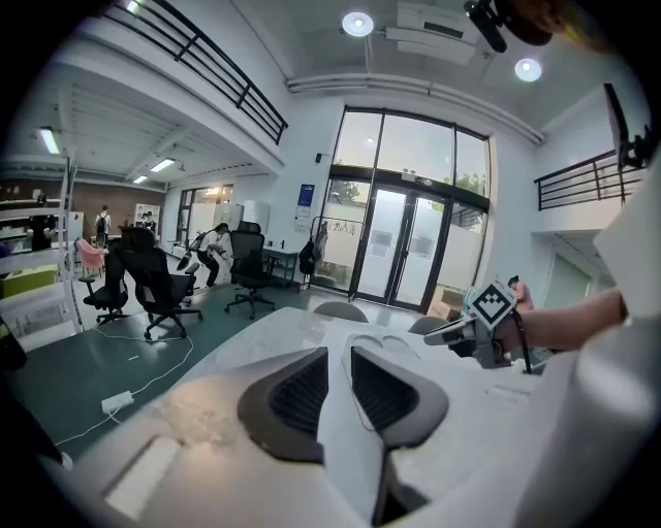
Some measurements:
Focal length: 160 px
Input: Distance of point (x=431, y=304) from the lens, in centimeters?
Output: Roughly 268.0 centimeters.
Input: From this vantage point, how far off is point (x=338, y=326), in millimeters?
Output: I'd say 651 millimeters.
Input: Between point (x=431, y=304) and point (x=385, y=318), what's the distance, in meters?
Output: It's about 1.059 meters.
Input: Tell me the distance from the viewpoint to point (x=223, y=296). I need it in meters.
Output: Close to 2.084 meters.
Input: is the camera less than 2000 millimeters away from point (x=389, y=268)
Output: no
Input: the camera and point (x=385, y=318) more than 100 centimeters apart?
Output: yes
